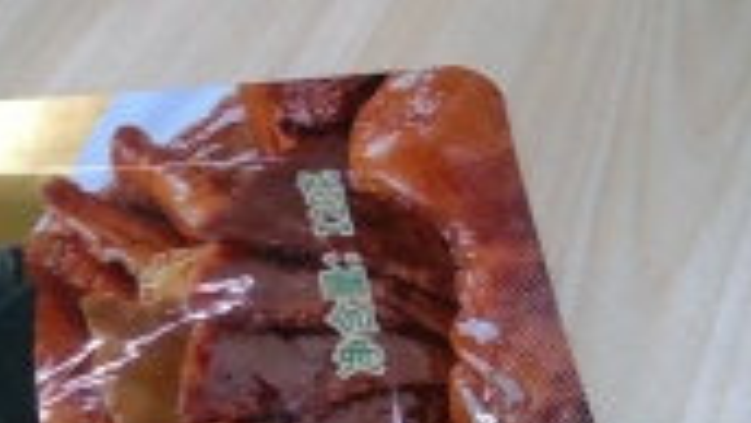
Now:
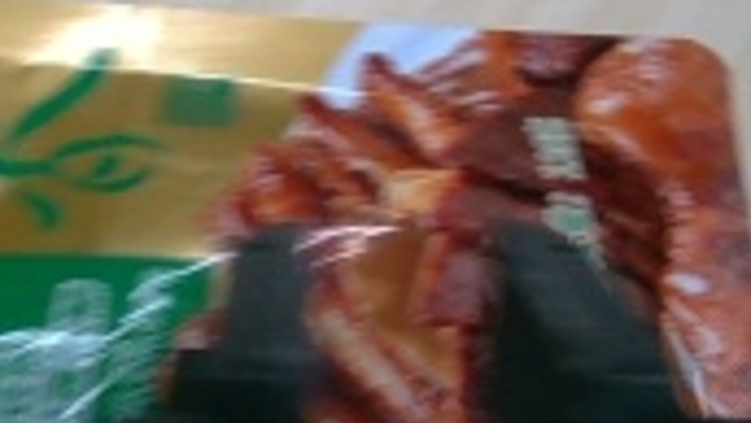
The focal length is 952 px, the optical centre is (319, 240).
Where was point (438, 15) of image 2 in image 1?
[198, 73]
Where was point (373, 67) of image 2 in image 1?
[125, 142]
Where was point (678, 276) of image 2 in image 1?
[468, 324]
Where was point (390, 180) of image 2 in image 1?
[147, 267]
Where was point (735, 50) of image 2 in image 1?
[513, 69]
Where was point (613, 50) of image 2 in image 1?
[382, 88]
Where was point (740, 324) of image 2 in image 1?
[538, 366]
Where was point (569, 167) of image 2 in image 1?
[340, 224]
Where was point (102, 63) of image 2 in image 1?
out of view
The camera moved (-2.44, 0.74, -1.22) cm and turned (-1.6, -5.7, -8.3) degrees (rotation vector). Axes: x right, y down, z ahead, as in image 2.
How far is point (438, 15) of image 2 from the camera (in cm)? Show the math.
In image 1: (198, 73)
Lens distortion: small
Without the rotation = (198, 73) rotated by (1.6, 5.7, 8.3) degrees = (320, 38)
Parallax in x = 320 − 438 = -118 px
Pixels from centre = 320 − 319 = 1 px
Depth = (focal length × move right − pixels from centre × move ahead) / parallax = (952 × (-2.44) − 1 × (-1.22)) / (-118) = (-2322.88 − (-1.22)) / (-118) = -2321.66 / (-118) = 19.7 cm
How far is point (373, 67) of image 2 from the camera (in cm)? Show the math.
In image 1: (125, 142)
Lens distortion: small
Without the rotation = (125, 142) rotated by (1.6, 5.7, 8.3) degrees = (239, 97)
Parallax in x = 239 − 373 = -134 px
Pixels from centre = 239 − 319 = -80 px
Depth = (focal length × move right − pixels from centre × move ahead) / parallax = (952 × (-2.44) − (-80) × (-1.22)) / (-134) = (-2322.88 − 97.6) / (-134) = -2420.48 / (-134) = 18.1 cm
